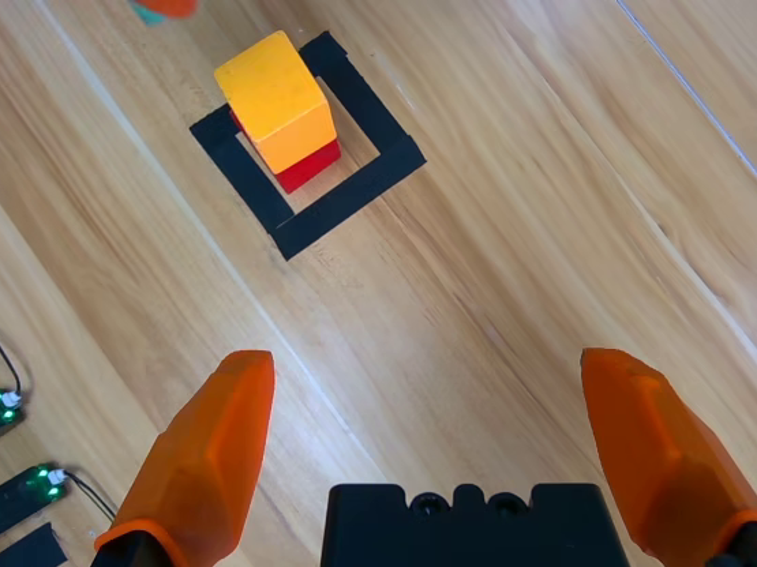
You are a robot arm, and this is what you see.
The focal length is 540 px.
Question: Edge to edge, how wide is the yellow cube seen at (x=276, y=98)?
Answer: approx. 38 mm

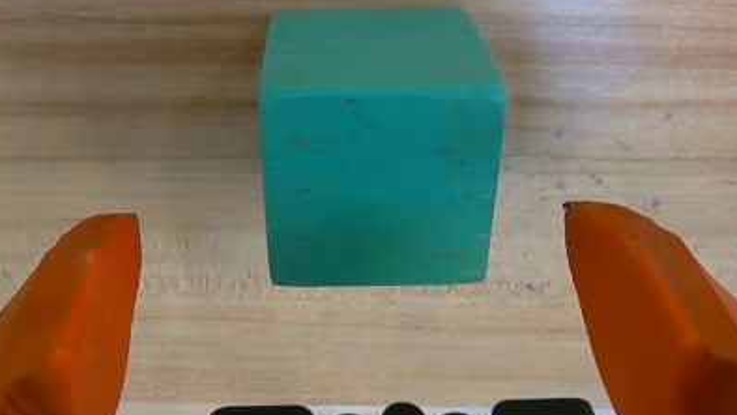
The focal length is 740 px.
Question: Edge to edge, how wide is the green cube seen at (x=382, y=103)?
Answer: approx. 39 mm

